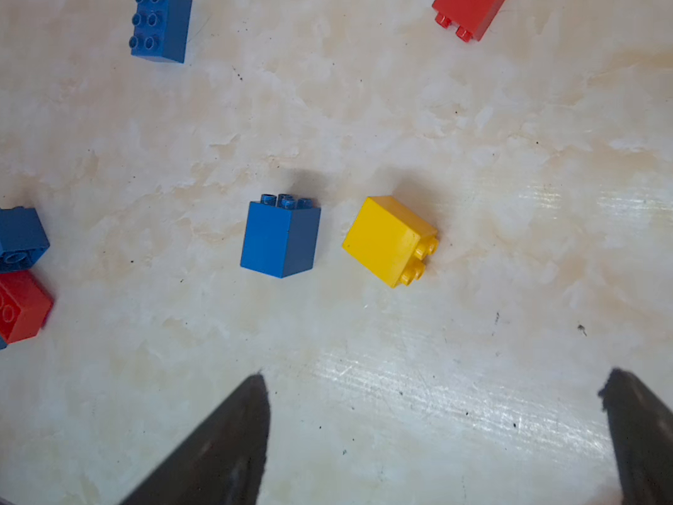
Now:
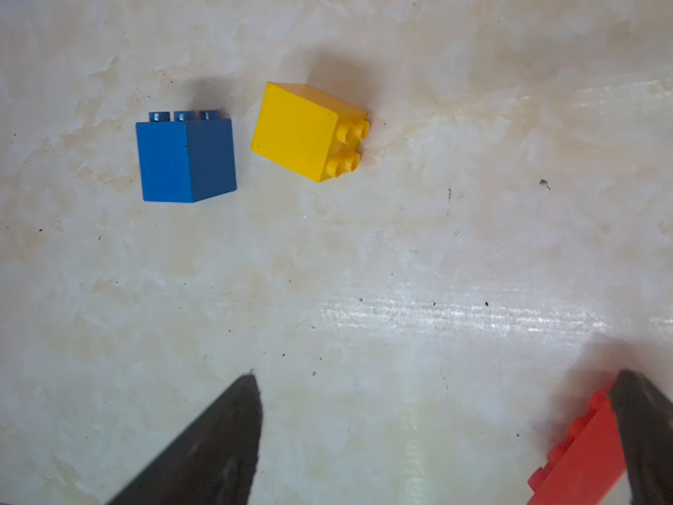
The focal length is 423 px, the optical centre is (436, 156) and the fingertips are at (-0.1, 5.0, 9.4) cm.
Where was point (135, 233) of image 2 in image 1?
[214, 285]
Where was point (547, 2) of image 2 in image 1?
[604, 179]
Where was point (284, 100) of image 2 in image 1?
[378, 214]
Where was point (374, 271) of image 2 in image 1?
[418, 370]
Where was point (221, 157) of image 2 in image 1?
[307, 240]
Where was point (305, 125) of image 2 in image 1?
[391, 238]
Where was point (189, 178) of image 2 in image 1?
[284, 257]
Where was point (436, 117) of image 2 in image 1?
[496, 249]
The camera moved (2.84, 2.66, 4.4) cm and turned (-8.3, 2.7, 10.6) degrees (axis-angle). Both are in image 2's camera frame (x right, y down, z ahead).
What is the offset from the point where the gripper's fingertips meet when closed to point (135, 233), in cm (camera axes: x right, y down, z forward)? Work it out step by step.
Match in image 1: (214, 285)
Lens distortion: small
Corrected for the turn = (214, 285) rotated by (8.3, -2.7, -10.6) degrees = (219, 262)
Disparity in x = 219 - 135 = 84 px
Pixels from centre = 219 - 436 = -217 px
Depth = (focal length × move right - pixels from centre × move ahead) / disparity = (423 × 2.84 - (-217) × 4.4) / 84 = (1201.32 - (-954.8)) / 84 = 2156.12 / 84 = 25.7 cm
Right of the camera ≈ -18.3 cm
Down from the camera ≈ 4.4 cm
Offset = (right, down, depth) - fingertips = (-18.3, 4.4, 25.7) - (-0.1, 5.0, 9.4) = (-18.2, -0.6, 16.3) cm
Would closing now pinch that exact spot? no
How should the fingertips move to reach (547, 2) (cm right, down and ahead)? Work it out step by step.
Match in image 1: (604, 179)
Lens distortion: small, but non-square pixels can throw off triangulation
Depth by eye ≈ 18.7 cm
Right of the camera ≈ 4.9 cm
Down from the camera ≈ -6.4 cm
Offset = (right, down, depth) - fingertips = (4.9, -6.4, 18.7) - (-0.1, 5.0, 9.4) = (5.0, -11.4, 9.3) cm
Would closing now pinch that exact spot? no
